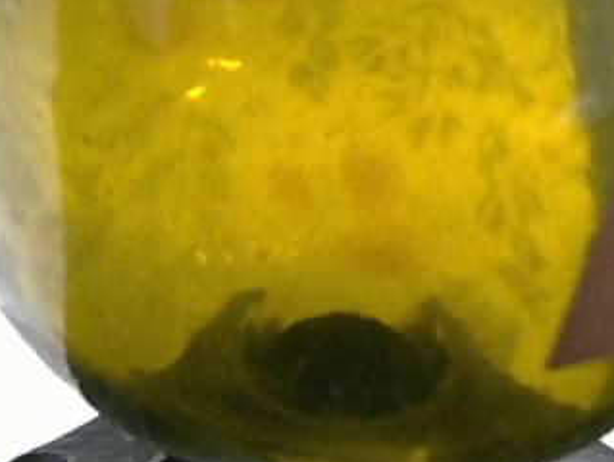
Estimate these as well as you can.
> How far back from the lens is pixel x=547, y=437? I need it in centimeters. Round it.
About 6cm
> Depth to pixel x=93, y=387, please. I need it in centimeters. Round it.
About 7cm
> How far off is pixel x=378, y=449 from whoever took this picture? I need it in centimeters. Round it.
About 6cm
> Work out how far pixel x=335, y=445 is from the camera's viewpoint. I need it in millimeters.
About 61mm
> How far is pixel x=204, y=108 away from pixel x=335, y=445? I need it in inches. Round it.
About 1in
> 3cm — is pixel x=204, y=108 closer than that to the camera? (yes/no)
No
